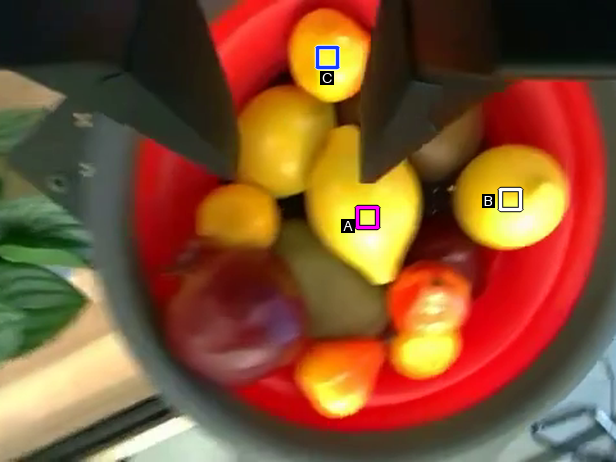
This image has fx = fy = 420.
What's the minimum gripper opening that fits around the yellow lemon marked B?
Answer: 4.3 centimeters
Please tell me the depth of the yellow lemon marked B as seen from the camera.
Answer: 15.7 centimeters
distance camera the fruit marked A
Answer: 15.4 centimeters
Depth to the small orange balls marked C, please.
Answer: 14.8 centimeters
